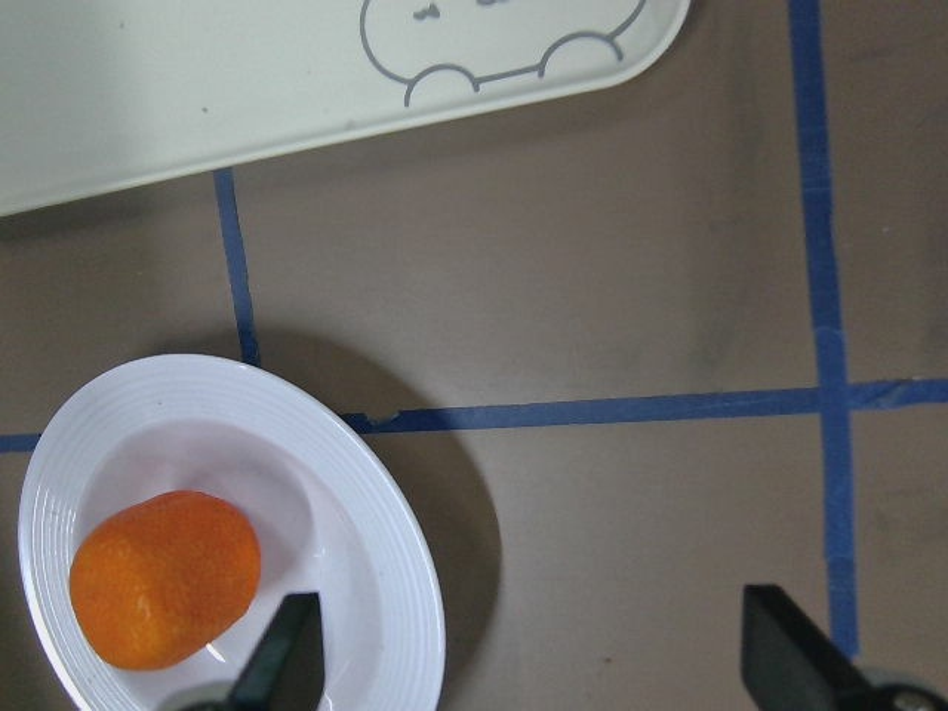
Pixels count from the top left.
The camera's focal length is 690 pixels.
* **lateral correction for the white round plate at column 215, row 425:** left
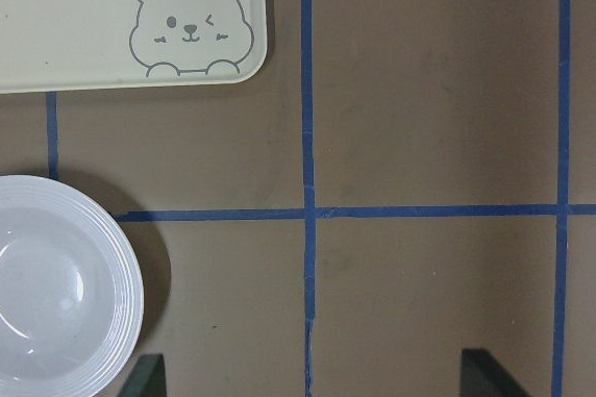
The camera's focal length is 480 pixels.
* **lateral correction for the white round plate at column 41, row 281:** left
